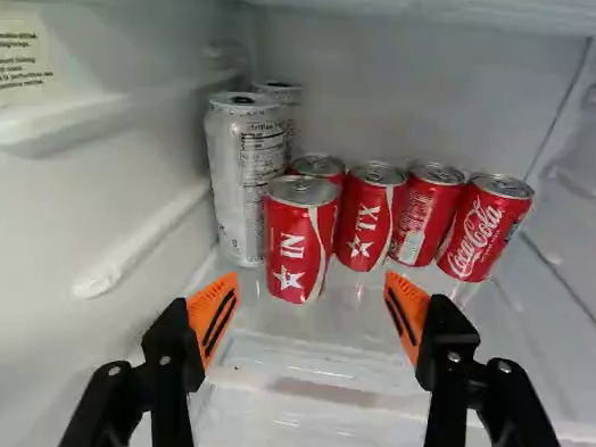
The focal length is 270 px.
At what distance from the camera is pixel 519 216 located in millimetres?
229

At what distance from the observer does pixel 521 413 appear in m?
0.088

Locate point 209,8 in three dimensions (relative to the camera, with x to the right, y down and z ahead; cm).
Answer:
(-7.3, -17.7, 22.9)

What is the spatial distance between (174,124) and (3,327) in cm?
15.2

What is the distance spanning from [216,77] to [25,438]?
0.273m

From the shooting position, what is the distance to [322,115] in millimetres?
339

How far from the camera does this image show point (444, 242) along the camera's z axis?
0.279 meters

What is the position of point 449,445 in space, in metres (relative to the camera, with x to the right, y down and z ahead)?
(0.048, 0.070, 0.081)

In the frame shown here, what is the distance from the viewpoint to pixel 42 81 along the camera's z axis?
11.7 cm

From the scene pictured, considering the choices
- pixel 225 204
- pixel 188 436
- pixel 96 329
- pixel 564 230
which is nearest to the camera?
pixel 188 436

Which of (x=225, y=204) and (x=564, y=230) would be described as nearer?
(x=225, y=204)

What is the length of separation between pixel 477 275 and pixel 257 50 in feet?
1.120

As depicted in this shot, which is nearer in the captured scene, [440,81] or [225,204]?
[225,204]

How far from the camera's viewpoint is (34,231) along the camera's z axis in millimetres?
124

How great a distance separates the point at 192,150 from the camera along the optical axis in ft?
0.771

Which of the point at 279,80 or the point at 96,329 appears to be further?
the point at 279,80

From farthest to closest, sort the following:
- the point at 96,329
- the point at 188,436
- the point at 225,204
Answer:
1. the point at 225,204
2. the point at 96,329
3. the point at 188,436

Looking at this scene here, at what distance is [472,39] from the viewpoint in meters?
0.276

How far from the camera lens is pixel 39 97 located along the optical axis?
0.117m

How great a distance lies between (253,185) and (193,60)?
0.106 m

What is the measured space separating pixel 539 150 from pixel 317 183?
301 millimetres

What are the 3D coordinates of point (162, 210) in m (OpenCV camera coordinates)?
(-0.101, -0.009, 0.207)

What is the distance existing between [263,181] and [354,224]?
0.306 ft
